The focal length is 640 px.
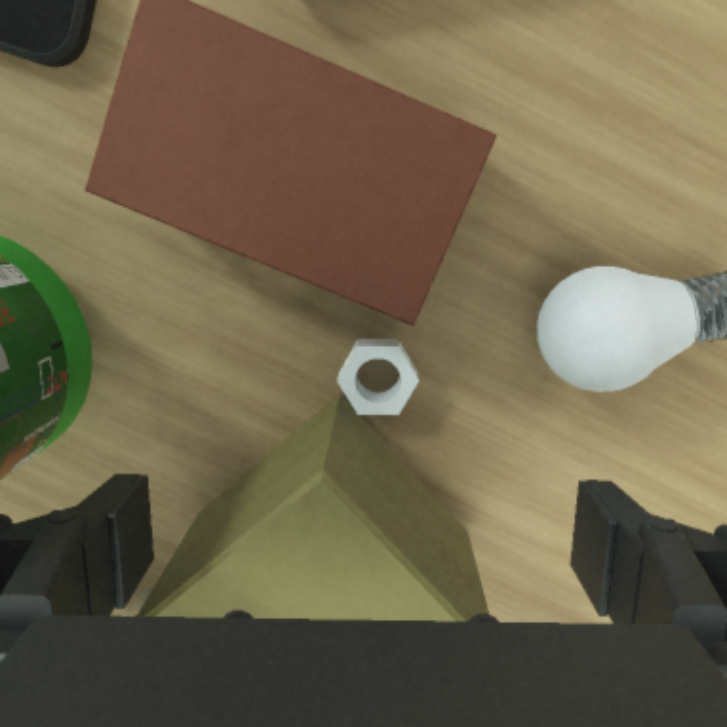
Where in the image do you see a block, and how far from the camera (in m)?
[324, 537], 0.133 m

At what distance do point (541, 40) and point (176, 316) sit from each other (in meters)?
0.121

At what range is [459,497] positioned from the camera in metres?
0.193

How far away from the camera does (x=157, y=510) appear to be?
197mm

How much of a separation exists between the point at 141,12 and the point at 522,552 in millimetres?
172

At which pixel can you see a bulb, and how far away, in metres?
(640, 322), 0.148 metres

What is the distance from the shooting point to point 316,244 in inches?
5.60

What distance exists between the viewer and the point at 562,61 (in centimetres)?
16.4

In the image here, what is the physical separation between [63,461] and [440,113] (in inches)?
5.77

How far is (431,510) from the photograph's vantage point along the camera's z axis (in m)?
0.177

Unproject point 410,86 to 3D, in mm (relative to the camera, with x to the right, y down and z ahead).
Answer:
(12, -71, 166)

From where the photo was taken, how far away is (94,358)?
0.609ft

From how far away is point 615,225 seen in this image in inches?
6.80

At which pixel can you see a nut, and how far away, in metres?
(377, 398), 0.180 metres

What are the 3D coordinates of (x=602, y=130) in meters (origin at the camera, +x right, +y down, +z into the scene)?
(0.062, -0.060, 0.167)

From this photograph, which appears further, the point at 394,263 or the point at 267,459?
the point at 267,459

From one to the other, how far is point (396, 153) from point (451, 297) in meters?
0.052

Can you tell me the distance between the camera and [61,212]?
17.6cm
